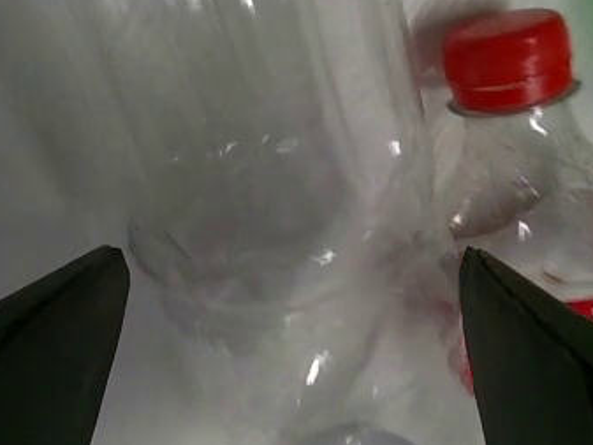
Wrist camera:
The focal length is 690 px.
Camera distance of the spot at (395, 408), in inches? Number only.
9.0

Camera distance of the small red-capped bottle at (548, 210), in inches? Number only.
6.5

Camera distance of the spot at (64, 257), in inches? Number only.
6.5

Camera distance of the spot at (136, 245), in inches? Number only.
6.7

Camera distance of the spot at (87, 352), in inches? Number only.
5.0

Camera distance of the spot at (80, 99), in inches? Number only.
5.9

